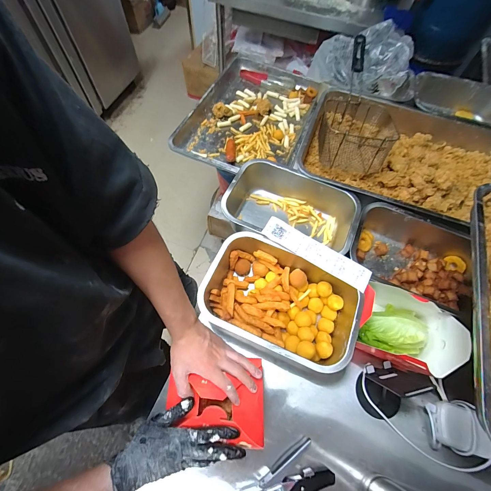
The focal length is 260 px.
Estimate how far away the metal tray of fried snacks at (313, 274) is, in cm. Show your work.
Edge pixels: (206, 271), (353, 355)
Real size ≈ 36.0 cm
Apparent size = √((353 − 206)² + (355 − 271)²) = 169 px
Depth = focal length × real size ÷ apparent size = 260 × 36.0 ÷ 169 = 55.4 cm
